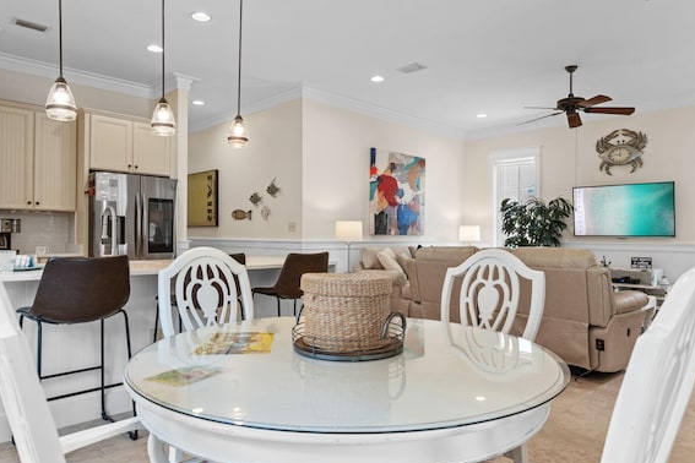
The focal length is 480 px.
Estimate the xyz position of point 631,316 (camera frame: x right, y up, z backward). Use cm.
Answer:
(214, -64, -358)

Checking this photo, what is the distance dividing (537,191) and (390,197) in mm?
2364

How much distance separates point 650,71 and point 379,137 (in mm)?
3167

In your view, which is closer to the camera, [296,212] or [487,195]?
[296,212]

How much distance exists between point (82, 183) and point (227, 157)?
2.18 m

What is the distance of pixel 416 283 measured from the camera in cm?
449

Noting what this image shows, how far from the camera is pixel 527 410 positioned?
947 millimetres

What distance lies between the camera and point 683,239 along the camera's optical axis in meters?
5.91

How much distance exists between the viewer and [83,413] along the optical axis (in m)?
2.75

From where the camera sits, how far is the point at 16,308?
255 centimetres

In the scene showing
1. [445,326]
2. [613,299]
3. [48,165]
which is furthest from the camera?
[48,165]

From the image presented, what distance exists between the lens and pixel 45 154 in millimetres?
4763

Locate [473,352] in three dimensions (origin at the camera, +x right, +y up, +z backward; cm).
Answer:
(38, -36, -143)

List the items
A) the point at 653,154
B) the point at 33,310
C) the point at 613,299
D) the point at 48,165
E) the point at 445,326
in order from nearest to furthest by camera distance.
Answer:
the point at 445,326 → the point at 33,310 → the point at 613,299 → the point at 48,165 → the point at 653,154

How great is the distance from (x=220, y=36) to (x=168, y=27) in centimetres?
42

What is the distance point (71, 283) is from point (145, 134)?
3.19 meters

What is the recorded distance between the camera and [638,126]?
6252mm

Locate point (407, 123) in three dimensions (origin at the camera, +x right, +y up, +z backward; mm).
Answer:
(872, 1573, -6924)

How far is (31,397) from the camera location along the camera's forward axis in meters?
0.70

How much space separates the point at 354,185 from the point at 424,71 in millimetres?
1695

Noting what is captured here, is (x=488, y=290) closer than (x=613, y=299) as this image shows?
Yes

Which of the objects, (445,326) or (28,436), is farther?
(445,326)

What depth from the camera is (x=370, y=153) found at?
20.8 ft
